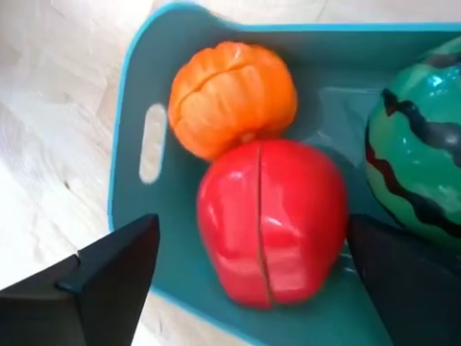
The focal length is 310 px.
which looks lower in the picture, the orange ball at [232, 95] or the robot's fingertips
the robot's fingertips
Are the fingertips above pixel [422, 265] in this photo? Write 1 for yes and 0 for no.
1
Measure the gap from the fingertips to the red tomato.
16 millimetres
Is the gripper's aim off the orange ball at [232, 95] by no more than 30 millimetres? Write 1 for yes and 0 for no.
0
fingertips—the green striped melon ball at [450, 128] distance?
64 millimetres
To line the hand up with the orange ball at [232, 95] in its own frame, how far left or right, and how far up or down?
8 millimetres left, 44 millimetres up
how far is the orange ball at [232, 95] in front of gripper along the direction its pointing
18 millimetres
